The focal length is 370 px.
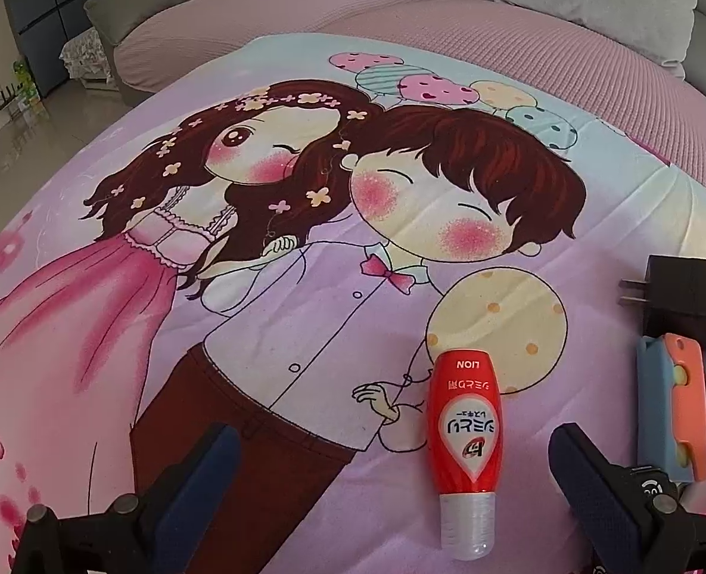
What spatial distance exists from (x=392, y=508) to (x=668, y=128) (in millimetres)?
460

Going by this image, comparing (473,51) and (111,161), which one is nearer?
(111,161)

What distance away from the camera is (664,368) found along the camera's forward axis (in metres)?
0.113

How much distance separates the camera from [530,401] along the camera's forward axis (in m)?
0.130

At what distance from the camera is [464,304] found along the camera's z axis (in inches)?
6.17

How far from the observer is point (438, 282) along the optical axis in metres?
0.164

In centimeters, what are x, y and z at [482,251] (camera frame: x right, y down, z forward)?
(6.2, -1.8, 16.9)

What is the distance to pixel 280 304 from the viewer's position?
161 mm

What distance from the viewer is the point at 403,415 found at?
130mm

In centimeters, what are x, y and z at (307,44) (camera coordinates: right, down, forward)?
(-5.6, -26.3, 33.1)

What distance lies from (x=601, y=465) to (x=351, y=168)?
0.184 meters

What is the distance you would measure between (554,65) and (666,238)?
28.8 cm

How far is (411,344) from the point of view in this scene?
0.148 meters

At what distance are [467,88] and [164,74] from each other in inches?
29.79

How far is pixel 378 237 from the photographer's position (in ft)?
0.584

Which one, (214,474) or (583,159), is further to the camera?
(583,159)

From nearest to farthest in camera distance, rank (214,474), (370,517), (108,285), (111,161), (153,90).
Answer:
(214,474) < (370,517) < (108,285) < (111,161) < (153,90)
